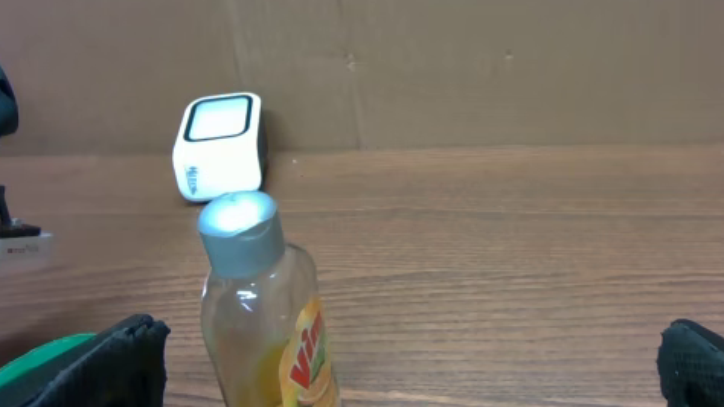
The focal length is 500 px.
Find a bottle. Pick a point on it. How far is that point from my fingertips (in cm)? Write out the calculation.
Where the fingertips would meet: at (422, 342), depth: about 9.5 cm
Bottle: at (264, 330), depth: about 20.2 cm
Ahead = object depth - fingertip depth = 20.2 - 9.5 = 10.7 cm
Right of the fingertips: about -6.5 cm
Down from the fingertips: about 3.5 cm
Total distance = sqrt(ahead^2 + right^2 + down^2) = sqrt(10.7^2 + (-6.5)^2 + 3.5^2) = 13.0 cm
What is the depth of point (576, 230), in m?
0.452
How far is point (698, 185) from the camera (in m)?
0.511
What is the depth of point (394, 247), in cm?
45.0
